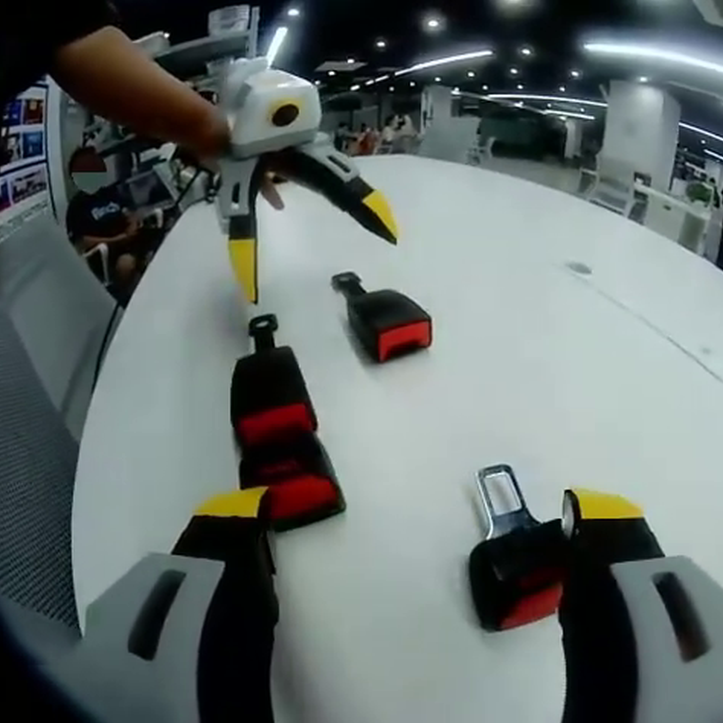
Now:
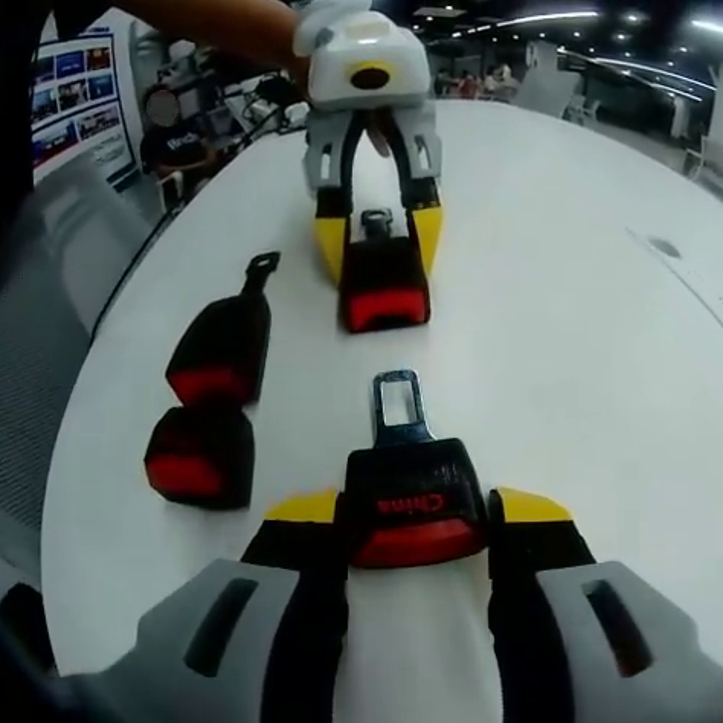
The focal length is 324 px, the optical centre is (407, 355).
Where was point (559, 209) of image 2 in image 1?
[487, 253]
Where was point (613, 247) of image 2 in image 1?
[538, 276]
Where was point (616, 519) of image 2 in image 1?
[601, 448]
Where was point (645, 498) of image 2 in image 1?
[614, 432]
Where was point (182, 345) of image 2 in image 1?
[235, 395]
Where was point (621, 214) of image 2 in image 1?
[537, 247]
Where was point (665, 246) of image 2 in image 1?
[580, 267]
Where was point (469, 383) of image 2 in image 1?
[472, 388]
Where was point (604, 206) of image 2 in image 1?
[522, 243]
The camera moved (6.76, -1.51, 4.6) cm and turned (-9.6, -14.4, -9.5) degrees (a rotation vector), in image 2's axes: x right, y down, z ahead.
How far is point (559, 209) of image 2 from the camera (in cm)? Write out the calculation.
In image 1: (487, 253)
Lens distortion: too large to triangulate
Depth ~ 30.8 cm
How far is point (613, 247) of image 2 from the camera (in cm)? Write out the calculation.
In image 1: (538, 276)
Lens distortion: too large to triangulate
Depth ~ 25.7 cm
